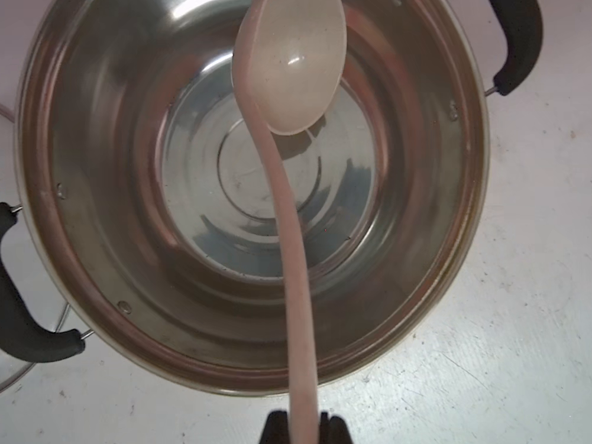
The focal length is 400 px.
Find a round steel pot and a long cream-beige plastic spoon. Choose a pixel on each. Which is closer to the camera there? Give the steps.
Round steel pot: at (144, 191), depth ≈ 30.5 cm
Long cream-beige plastic spoon: at (290, 51), depth ≈ 24.5 cm
Comparison: 24.5 < 30.5
Closer: long cream-beige plastic spoon
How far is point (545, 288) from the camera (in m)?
0.358
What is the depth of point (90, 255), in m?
0.238
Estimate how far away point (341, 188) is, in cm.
34.7
